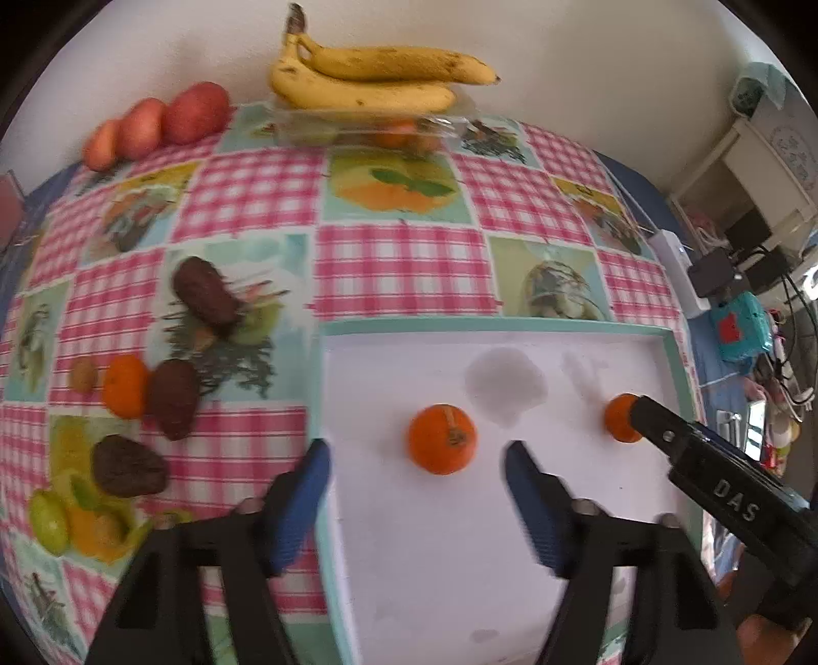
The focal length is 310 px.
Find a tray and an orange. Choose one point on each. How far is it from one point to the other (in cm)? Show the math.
Tray: pixel (430, 573), depth: about 14.6 cm
Orange: pixel (441, 437), depth: about 14.4 cm
Difference in the image plane: about 8.3 cm
Depth difference = 14.6 - 14.4 = 0.2 cm
Straight-line distance = sqrt(difference in the image plane^2 + depth difference^2) = sqrt(8.3^2 + 0.2^2) = 8.3 cm
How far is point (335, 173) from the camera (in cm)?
22.3
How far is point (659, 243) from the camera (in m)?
0.29
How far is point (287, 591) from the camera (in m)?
0.13
